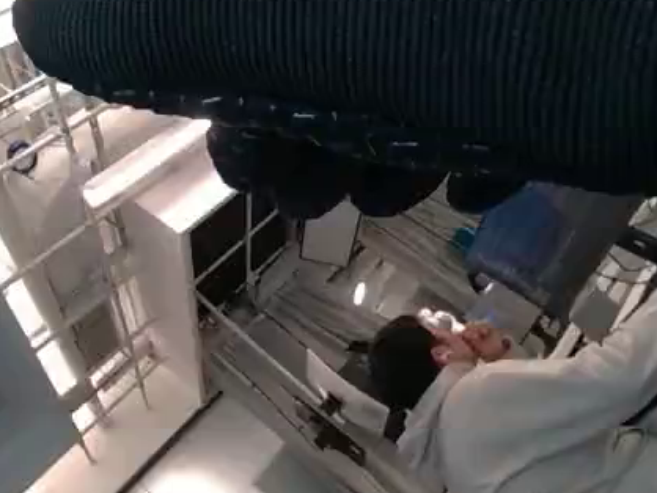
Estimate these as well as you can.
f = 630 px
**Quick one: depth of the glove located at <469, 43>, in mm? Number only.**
63

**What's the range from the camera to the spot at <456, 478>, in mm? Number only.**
1122

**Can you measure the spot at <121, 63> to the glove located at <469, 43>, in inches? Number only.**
1.7

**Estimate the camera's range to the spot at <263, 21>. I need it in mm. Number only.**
70

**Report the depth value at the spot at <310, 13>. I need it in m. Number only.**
0.068

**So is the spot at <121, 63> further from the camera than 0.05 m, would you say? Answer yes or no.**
yes

